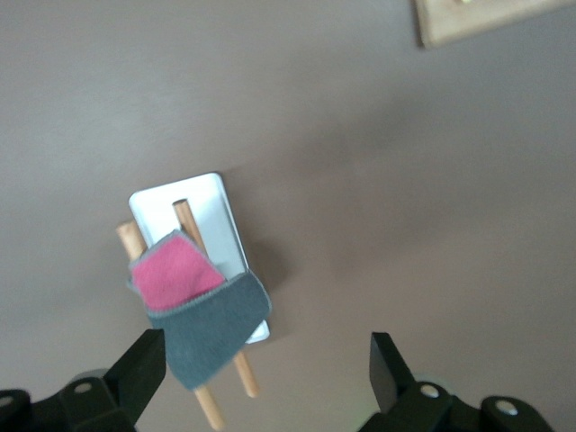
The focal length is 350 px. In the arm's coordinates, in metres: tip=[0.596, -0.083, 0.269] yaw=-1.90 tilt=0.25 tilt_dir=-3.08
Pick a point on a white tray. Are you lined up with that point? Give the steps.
White tray: at (193, 193)
Where the gripper would land: (260, 202)
Gap right in the image ~ -0.075 m
Gap up in the image ~ 0.017 m
Image right, in the arm's axes = (cos(yaw), sin(yaw)) = (cos(-1.90), sin(-1.90)) = (-0.323, -0.946)
Image up, in the arm's axes = (-sin(yaw), cos(yaw)) = (0.946, -0.323)
Move = gap right * image right + gap up * image up = -0.075 * (-0.323, -0.946) + 0.017 * (0.946, -0.323) = (0.040, 0.065) m
New position = tip + move = (0.596, -0.083) + (0.040, 0.065) = (0.636, -0.018) m
Length of the move = sqrt(0.040**2 + 0.065**2) = 0.076 m
Lined up (within 0.02 m)? 0.076 >= 0.02, so no
